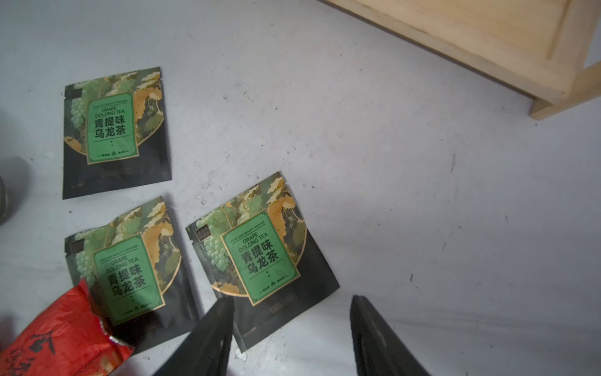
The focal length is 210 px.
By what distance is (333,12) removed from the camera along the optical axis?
0.179 metres

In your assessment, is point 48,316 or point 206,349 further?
point 48,316

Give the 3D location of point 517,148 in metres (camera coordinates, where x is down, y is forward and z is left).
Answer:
(-0.029, 0.161, -0.174)

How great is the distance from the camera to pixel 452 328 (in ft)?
0.471

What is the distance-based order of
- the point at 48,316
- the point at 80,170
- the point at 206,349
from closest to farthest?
the point at 206,349, the point at 48,316, the point at 80,170

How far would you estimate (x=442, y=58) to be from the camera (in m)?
0.172

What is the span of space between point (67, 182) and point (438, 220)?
279 millimetres

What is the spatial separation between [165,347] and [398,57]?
26.9 centimetres

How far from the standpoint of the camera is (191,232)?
0.154 m

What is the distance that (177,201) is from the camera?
157 mm

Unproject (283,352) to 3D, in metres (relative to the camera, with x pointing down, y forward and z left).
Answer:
(0.103, 0.142, 0.006)

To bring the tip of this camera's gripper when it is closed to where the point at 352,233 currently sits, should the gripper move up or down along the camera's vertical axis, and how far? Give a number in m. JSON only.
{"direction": "up", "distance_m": 0.020}

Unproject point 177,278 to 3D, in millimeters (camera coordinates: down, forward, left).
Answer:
(59, 148, 81)

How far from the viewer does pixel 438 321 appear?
0.144 m

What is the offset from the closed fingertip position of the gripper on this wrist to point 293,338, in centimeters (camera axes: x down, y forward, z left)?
(4.5, 4.8, 0.0)

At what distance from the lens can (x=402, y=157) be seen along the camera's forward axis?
0.527 ft

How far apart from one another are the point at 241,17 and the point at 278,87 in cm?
6.9

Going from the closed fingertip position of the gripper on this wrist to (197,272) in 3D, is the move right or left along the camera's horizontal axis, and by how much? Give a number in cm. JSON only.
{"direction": "left", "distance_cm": 6.8}

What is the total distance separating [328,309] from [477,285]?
0.350ft

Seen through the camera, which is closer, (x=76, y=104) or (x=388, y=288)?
(x=388, y=288)

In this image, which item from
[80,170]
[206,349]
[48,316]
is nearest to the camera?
[206,349]

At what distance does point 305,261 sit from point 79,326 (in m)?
0.145

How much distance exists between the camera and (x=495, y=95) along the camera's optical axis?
0.168 m

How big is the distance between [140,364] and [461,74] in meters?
0.314

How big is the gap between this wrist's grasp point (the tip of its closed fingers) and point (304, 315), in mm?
60

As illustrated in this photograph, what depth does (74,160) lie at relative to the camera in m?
0.161

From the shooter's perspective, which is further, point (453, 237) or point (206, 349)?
point (453, 237)
